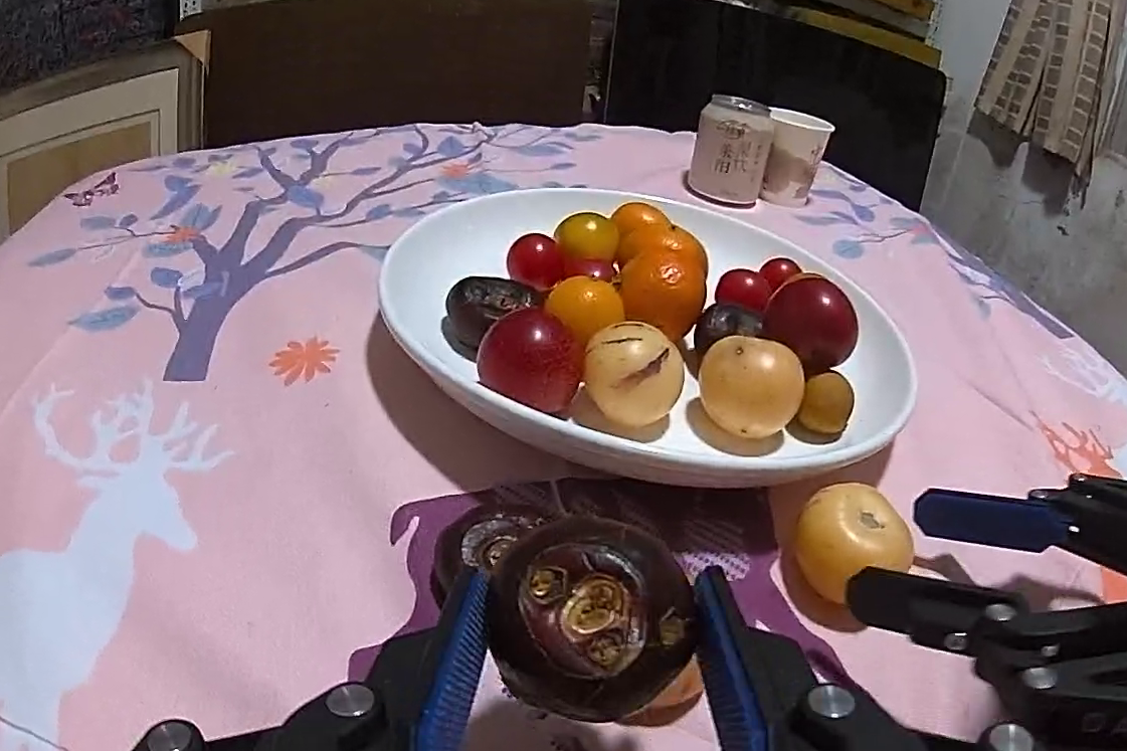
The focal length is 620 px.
If an editor dragged the two together until they overlapped, respecting occlusion by depth, which of the dark fruit seen at column 588, row 615 or the paper cup seen at column 800, row 135 would stay fully visible?
the dark fruit

If the box drawn around the paper cup seen at column 800, row 135 is expanded until it covers the dark fruit seen at column 588, row 615 too, which vertical edge of the box stays where it was, the right or left one?
right

If the camera's far clipping plane were pulled steadily inward, which of the can seen at column 734, row 126 or the dark fruit seen at column 588, row 615 would get clipped first?
the can

